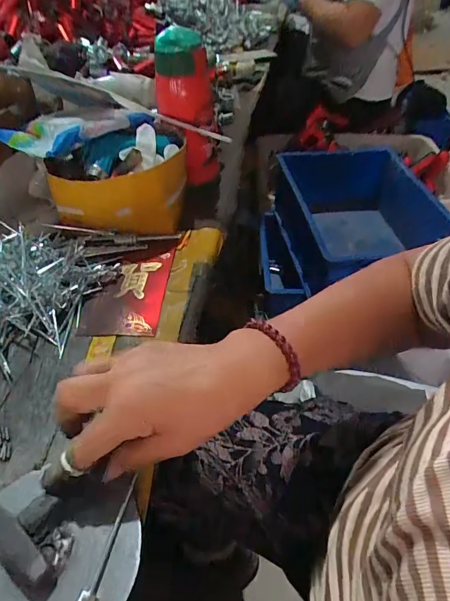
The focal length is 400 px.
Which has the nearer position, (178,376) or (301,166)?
(178,376)

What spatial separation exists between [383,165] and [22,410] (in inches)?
42.70

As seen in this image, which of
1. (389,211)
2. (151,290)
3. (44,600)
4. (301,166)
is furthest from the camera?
(389,211)

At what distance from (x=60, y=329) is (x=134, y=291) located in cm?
9.1

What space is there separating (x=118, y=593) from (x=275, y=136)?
1.667m

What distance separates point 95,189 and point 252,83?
782 mm

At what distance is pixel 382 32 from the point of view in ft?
4.127

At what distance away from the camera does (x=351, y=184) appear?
3.638 ft

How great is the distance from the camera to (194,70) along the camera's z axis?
62.8 centimetres

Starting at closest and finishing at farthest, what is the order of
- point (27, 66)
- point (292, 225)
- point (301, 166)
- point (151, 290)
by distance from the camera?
1. point (151, 290)
2. point (27, 66)
3. point (301, 166)
4. point (292, 225)

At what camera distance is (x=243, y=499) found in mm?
410

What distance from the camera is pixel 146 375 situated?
273 millimetres

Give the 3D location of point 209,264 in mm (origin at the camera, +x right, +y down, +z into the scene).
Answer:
(-20, -46, 508)

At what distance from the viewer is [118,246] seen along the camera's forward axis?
53.0 centimetres

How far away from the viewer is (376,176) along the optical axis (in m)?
1.112

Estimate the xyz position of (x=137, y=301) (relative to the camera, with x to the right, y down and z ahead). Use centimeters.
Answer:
(-10.1, 0.1, 45.5)

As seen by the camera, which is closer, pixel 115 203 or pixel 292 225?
pixel 115 203

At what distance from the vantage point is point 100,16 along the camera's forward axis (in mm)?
1093

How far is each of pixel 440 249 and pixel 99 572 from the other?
35.0 cm

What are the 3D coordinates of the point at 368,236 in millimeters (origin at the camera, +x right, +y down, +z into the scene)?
(397, -177, 1098)

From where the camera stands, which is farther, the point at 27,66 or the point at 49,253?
the point at 27,66

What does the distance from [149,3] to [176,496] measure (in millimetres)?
1740

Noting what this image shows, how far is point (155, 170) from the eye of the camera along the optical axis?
0.474 meters
